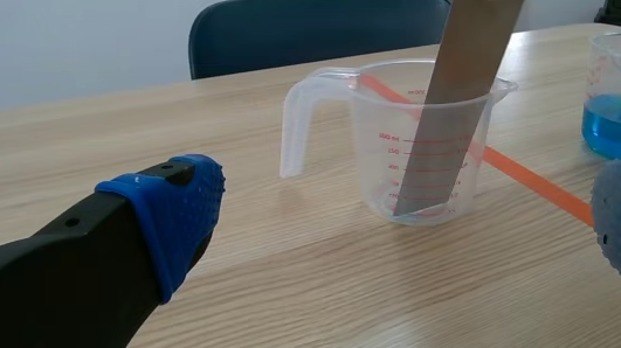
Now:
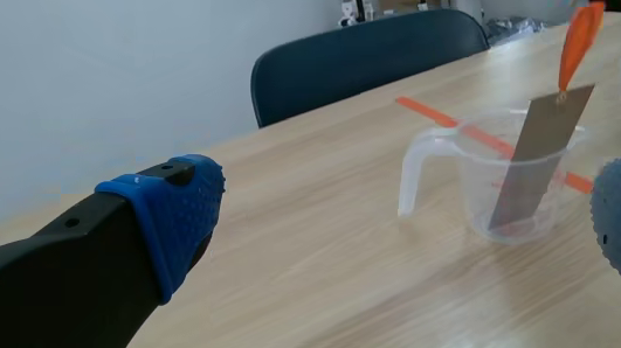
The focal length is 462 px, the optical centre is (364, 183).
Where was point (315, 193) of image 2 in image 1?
[206, 146]
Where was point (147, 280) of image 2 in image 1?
on the gripper
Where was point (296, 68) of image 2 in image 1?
[246, 26]
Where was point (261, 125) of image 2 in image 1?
[194, 77]
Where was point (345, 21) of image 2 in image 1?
hidden
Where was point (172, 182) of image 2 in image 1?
on the gripper
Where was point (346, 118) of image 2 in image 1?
[283, 81]
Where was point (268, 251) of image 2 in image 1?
hidden
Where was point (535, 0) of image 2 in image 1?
[540, 27]
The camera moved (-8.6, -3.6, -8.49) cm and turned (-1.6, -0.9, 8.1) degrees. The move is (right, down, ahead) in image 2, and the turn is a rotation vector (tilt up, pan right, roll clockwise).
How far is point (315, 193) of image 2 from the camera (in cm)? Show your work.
Same point in image 1: (206, 146)
Lens distortion: small
Corrected for the turn = (206, 146) rotated by (1.6, 0.9, -8.1) degrees = (209, 155)
Parallax in x = 209 − 315 = -106 px
Pixels from centre = 209 − 364 = -155 px
Depth = (focal length × move right − pixels from centre × move ahead) / parallax = (462 × (-8.6) − (-155) × (-8.49)) / (-106) = (-3973.2 − 1315.95) / (-106) = -5289.15 / (-106) = 49.9 cm
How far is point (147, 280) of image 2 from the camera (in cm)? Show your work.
Same point in image 1: it moves with the camera, so can't triangulate
Depth by eye ≈ 9.0 cm
